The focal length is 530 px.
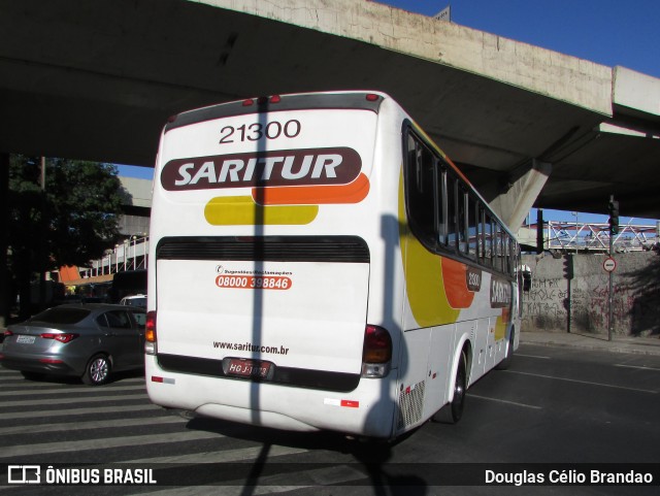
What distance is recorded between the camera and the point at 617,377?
38.9ft

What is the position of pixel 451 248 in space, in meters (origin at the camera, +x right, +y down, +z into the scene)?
(1.43, 0.00, 6.29)

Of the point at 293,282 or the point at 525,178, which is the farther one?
the point at 525,178

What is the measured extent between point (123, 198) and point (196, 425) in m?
25.9

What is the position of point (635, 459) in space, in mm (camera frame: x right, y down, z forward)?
(3351, 2317, 5859)

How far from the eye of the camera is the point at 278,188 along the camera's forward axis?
5.02m

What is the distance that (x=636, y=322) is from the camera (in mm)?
21312

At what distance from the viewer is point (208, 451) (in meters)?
5.55

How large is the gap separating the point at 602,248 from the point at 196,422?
62559 mm

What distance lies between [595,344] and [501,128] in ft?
28.2

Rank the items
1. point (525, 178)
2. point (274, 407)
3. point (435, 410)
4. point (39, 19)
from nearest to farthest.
point (274, 407), point (435, 410), point (39, 19), point (525, 178)

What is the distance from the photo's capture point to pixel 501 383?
35.0 feet

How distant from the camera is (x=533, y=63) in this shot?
18.1m

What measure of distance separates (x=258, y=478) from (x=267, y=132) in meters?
3.23

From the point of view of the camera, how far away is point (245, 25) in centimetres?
1347

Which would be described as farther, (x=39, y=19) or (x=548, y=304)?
(x=548, y=304)

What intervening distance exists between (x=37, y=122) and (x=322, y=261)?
16.7 m

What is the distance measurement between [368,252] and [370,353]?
85 centimetres

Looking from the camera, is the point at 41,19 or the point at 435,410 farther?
the point at 41,19

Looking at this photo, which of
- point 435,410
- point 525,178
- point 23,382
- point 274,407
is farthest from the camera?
point 525,178

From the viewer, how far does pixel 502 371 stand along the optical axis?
12.3m

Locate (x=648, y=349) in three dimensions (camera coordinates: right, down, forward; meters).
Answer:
(10.41, 3.31, 17.50)

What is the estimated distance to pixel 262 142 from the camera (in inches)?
205
